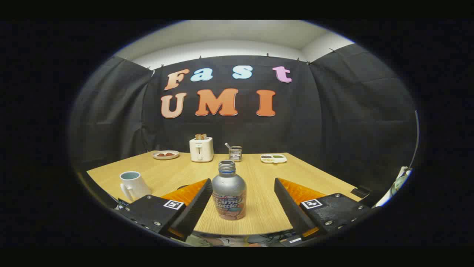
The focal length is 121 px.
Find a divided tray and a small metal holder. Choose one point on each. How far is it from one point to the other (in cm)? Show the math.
Divided tray: at (273, 159), depth ~ 65.2 cm
Small metal holder: at (235, 153), depth ~ 65.9 cm
Offset across the image ~ 22.0 cm
Depth offset = 65.9 - 65.2 = 0.7 cm
Total distance = sqrt(offset across the image**2 + depth offset**2) = sqrt(22.0**2 + 0.7**2) = 22.0 cm
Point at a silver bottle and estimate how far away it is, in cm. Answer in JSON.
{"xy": [228, 190], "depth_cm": 17.6}
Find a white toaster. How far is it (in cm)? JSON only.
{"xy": [201, 148], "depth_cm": 61.0}
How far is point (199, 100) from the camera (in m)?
0.826
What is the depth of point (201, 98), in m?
0.824
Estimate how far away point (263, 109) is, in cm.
84.0
